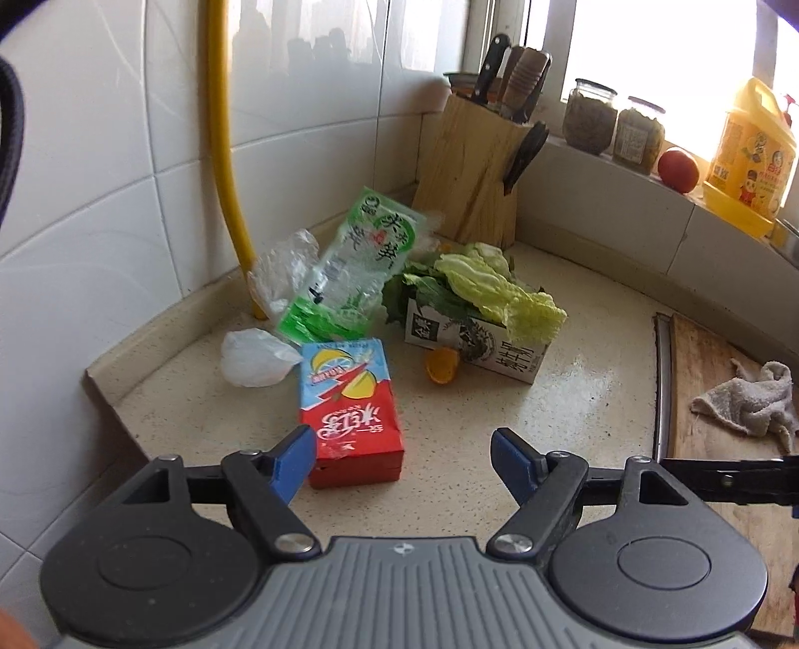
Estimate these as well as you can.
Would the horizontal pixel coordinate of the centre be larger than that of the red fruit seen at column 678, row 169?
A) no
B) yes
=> A)
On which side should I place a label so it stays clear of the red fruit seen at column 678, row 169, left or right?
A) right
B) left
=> B)
